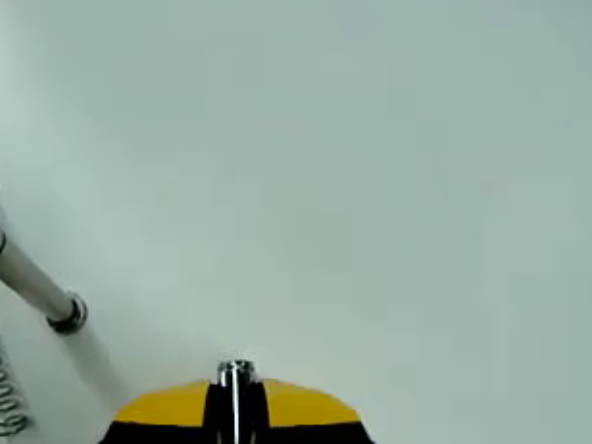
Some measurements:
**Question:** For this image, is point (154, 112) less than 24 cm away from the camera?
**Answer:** yes

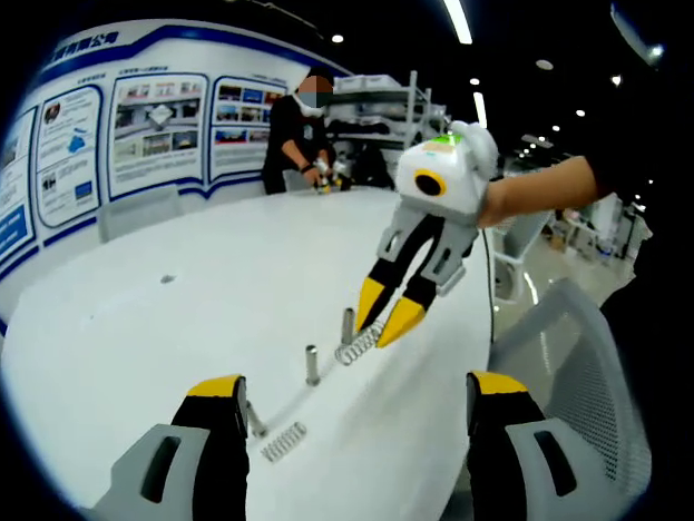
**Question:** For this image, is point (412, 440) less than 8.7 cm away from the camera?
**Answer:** no

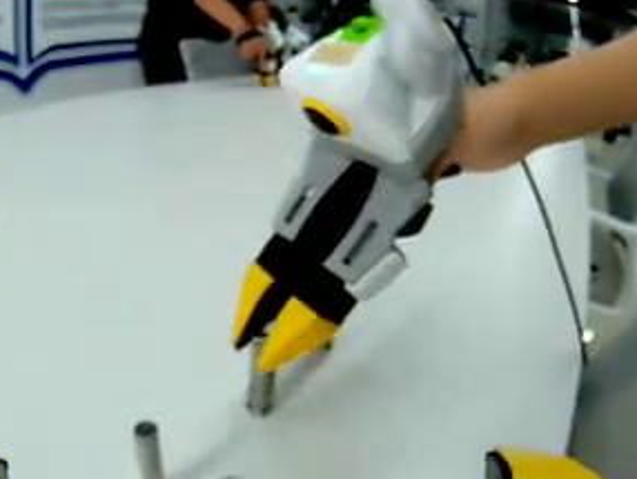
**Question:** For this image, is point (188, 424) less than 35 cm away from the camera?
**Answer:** yes

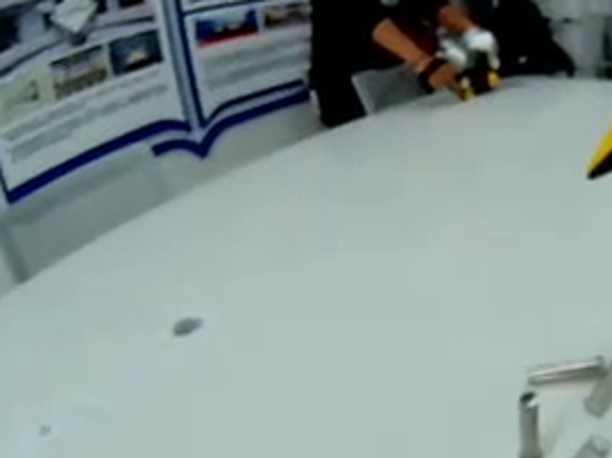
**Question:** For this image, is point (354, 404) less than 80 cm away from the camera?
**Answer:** yes

